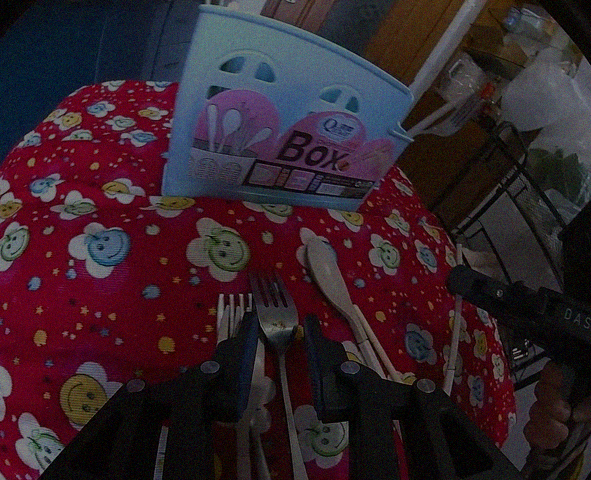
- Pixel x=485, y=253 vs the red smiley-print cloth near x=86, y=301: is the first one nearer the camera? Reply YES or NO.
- NO
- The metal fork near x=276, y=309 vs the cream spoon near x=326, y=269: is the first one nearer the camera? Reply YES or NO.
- YES
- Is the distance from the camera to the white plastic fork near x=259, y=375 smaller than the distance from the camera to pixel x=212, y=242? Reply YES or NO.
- YES
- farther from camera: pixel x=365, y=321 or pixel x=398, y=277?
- pixel x=398, y=277
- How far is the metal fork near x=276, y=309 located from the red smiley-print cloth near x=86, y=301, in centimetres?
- roughly 10.6 centimetres
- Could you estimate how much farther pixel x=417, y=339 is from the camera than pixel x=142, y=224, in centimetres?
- roughly 4.6 centimetres
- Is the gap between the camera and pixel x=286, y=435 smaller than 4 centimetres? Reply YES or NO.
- NO
